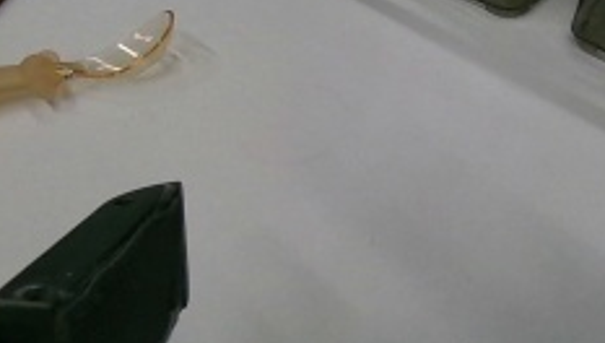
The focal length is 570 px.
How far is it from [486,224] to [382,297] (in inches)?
1.48

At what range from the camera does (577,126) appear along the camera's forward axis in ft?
0.58

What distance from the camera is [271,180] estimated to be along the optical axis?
182 mm

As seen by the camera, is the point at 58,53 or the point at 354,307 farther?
the point at 58,53

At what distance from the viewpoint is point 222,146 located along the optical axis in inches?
7.70

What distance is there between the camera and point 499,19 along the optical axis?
219 millimetres

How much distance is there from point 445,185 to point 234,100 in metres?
0.08

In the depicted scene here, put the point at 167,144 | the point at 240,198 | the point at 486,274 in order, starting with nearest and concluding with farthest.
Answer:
1. the point at 486,274
2. the point at 240,198
3. the point at 167,144

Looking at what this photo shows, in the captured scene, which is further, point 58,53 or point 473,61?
point 58,53

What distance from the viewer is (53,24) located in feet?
0.86

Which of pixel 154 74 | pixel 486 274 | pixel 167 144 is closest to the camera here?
pixel 486 274

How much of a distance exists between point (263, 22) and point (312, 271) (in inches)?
4.86

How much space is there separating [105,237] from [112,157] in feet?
0.43

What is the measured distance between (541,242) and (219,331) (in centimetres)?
9.1

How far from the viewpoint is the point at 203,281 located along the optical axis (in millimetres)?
161

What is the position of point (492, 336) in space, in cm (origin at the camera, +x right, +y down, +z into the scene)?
(4.8, 4.1, 13.8)

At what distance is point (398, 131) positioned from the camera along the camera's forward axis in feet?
0.62

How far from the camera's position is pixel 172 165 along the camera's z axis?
193mm

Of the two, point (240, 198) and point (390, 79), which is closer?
point (240, 198)

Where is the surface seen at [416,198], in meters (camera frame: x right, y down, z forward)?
(0.035, 0.008, 0.169)

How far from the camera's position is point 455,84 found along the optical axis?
0.20 meters

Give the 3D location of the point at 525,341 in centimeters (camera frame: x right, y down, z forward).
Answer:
(5.6, 4.2, 13.6)
